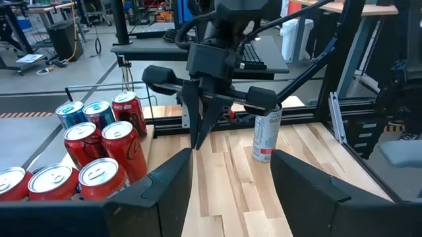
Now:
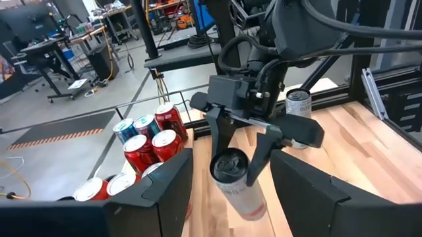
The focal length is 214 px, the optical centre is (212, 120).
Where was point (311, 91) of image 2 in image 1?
[282, 105]
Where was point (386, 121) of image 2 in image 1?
[344, 145]
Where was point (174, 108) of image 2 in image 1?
[136, 99]
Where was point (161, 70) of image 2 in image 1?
[130, 59]
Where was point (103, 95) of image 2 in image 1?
[60, 76]
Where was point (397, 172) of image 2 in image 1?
hidden
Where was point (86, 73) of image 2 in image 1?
[42, 48]
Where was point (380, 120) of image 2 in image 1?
[340, 143]
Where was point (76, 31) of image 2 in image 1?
[39, 0]
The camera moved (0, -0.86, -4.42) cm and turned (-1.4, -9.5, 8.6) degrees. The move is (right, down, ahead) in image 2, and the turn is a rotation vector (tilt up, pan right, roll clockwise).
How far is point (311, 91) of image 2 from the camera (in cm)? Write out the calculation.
Same point in image 1: (282, 105)
Lens distortion: small
Corrected for the turn = (282, 105) rotated by (1.4, 9.5, -8.6) degrees = (320, 85)
Disparity in x = 320 - 311 = 9 px, too small to triangulate
Depth ≈ 75.4 cm
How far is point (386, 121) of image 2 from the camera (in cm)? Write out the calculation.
Same point in image 1: (344, 145)
Lens distortion: small
Corrected for the turn = (344, 145) rotated by (1.4, 9.5, -8.6) degrees = (401, 117)
Disparity in x = 401 - 386 = 15 px
Pixels from centre = 401 - 212 = 189 px
Depth = (focal length · move right - pixels from centre · move ahead) / disparity = (214 · 0 - 189 · (-4.42)) / 15 = (0 - (-835.38)) / 15 = 835.38 / 15 = 55.7 cm
